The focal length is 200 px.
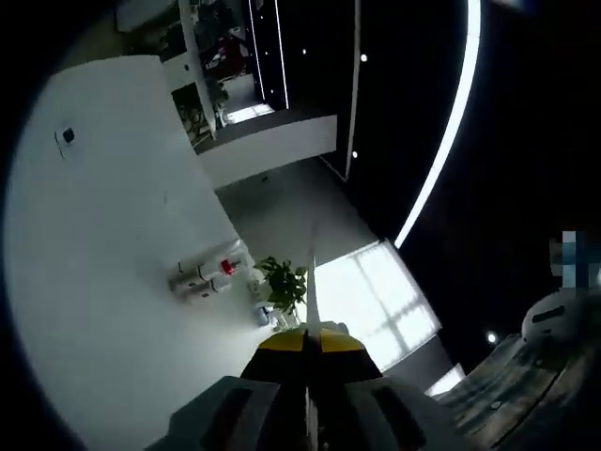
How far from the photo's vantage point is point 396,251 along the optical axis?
9.449 ft

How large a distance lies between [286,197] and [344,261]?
4.819ft

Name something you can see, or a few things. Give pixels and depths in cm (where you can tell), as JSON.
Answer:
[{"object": "bright window", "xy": [371, 301]}, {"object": "white wall", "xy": [113, 263]}, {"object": "green potted plant", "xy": [284, 284], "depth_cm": 115.6}]

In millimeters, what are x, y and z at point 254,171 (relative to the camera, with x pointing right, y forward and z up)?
(-832, 2787, 1000)

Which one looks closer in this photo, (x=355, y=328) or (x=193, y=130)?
(x=355, y=328)

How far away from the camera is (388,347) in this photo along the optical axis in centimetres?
218.3

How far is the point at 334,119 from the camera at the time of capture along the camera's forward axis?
102.05 inches

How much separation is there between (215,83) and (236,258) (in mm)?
3398

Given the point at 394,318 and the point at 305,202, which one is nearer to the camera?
the point at 394,318

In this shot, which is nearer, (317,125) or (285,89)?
(317,125)

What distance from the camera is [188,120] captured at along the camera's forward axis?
273.0 centimetres

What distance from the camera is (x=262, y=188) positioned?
348.5cm

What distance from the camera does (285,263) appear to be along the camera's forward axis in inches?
49.89

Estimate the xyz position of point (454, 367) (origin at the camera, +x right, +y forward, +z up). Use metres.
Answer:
(2.155, 1.852, -1.919)

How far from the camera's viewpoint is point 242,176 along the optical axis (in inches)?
109.04

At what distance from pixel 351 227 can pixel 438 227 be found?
4.427 ft

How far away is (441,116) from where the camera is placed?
1498mm

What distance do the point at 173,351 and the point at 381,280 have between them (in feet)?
9.131
